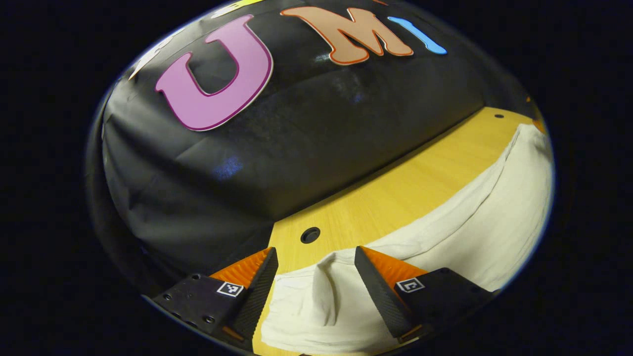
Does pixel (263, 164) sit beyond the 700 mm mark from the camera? Nope
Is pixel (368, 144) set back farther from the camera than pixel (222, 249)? Nope
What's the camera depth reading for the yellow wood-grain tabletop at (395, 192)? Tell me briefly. I'd estimate 313 mm.
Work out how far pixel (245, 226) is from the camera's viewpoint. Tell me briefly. Approximately 420 mm.
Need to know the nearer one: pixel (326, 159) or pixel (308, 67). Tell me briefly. The nearer one is pixel (308, 67).
